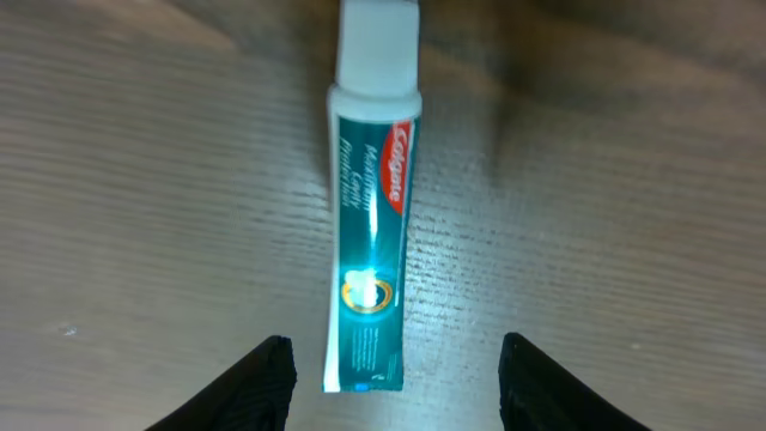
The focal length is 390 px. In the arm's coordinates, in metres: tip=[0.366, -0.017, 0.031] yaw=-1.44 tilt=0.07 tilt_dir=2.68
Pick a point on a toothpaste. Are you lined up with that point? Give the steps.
Toothpaste: at (372, 241)
Where the gripper would land: (385, 291)
Error right in the picture: about -0.004 m
Error up in the picture: about 0.019 m
Picture right, in the arm's axes = (cos(yaw), sin(yaw)) = (cos(-1.44), sin(-1.44)) = (0.130, -0.991)
Picture up, in the arm's axes = (-sin(yaw), cos(yaw)) = (0.991, 0.130)
Move = error right * picture right + error up * picture up = -0.004 * (0.130, -0.991) + 0.019 * (0.991, 0.130) = (0.018, 0.006) m
Goal = tip + move = (0.366, -0.017) + (0.018, 0.006) = (0.384, -0.011) m
Length of the move = sqrt(0.018^2 + 0.006^2) = 0.019 m
Lined up (within 0.02 m)? 0.019 < 0.02, so yes
